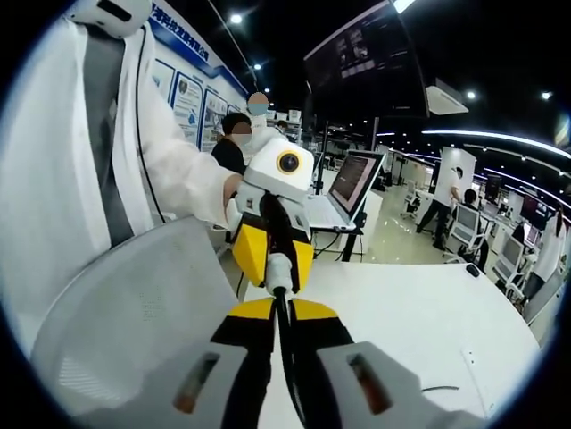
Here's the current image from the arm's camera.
Seen from the camera, the point at (445, 201) lies at a depth of 2.36 m.
The point at (236, 66) has a depth from the camera of 2.50 m.
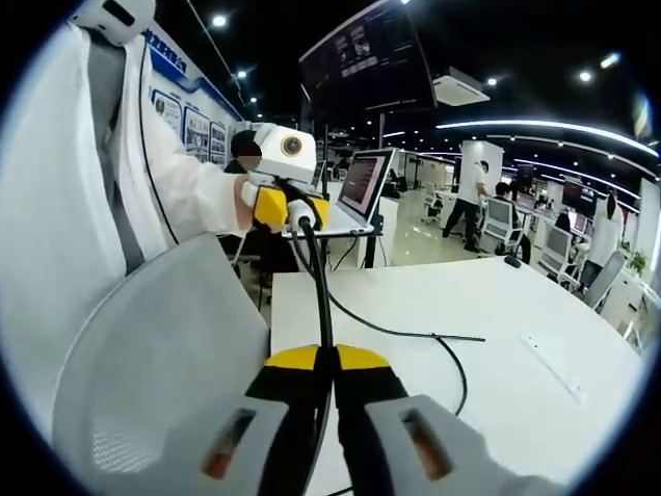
Seen from the camera, the point at (367, 216) lies at a depth of 0.62 m.
The gland at pixel (300, 215) has a depth from the camera of 0.16 m.
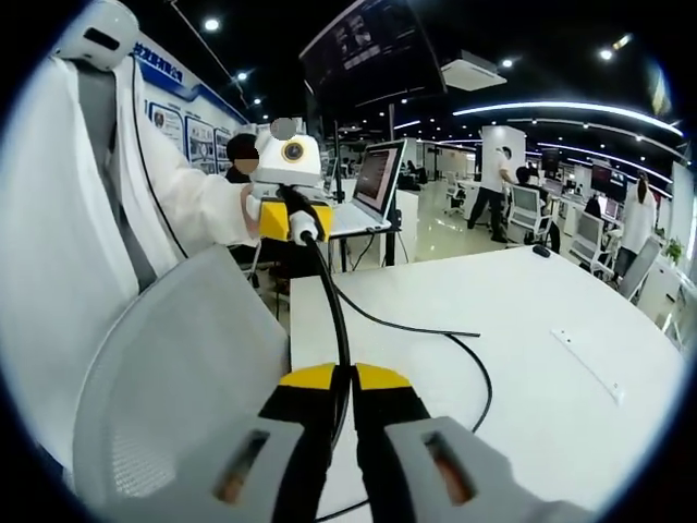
Seen from the camera, the point at (486, 354) lies at a depth of 0.36 m.
The point at (460, 92) has a depth from the camera of 3.14 m.
